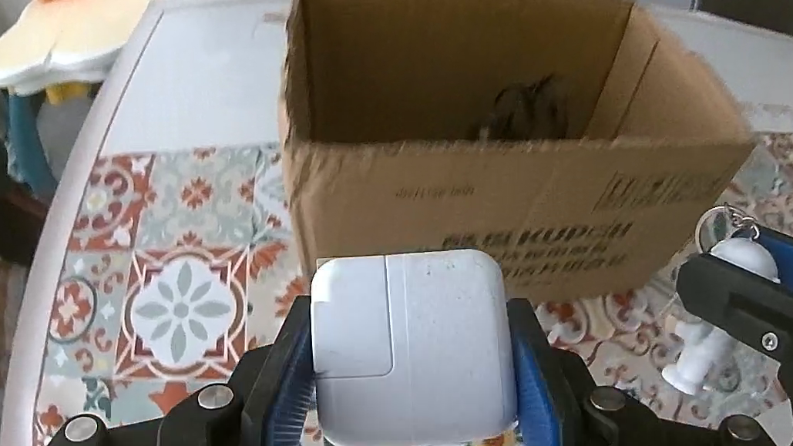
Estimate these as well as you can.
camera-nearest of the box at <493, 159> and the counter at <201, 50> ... box
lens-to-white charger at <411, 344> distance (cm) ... 9.5
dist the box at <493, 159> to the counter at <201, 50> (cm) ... 40.9
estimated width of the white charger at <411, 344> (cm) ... 4.2
